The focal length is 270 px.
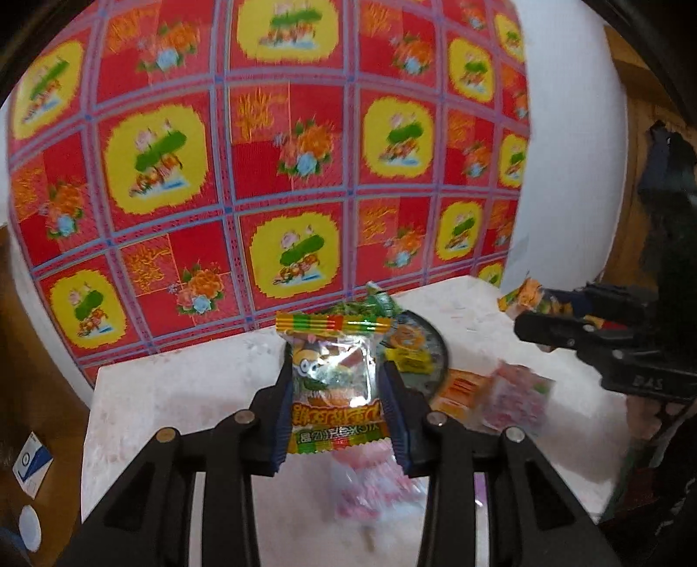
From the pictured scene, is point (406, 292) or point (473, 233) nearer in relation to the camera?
point (406, 292)

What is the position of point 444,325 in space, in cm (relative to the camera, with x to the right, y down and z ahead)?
(14.0, 3.7, 32.9)

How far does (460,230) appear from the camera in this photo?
1.401 feet

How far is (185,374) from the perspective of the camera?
0.259m

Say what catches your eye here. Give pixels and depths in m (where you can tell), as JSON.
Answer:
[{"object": "orange packet", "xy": [462, 388], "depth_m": 0.219}, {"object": "dark plate", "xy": [438, 349], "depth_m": 0.275}, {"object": "clear gummy packet", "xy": [333, 375]}]

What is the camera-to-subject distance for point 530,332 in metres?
0.127

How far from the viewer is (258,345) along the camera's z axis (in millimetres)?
304

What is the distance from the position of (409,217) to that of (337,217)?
4.54 inches

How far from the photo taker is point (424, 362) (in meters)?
0.260

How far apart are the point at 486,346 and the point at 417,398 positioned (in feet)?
0.836

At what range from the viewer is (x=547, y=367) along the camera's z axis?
0.808ft

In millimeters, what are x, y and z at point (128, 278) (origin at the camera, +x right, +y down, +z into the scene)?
(-243, -21, 240)

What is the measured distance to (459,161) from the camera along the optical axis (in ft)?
1.149

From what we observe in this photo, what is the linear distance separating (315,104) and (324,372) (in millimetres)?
274

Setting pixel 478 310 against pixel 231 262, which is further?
pixel 478 310

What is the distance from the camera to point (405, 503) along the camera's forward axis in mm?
138

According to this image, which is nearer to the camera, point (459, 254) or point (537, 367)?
point (537, 367)

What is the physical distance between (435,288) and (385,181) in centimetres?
18.7
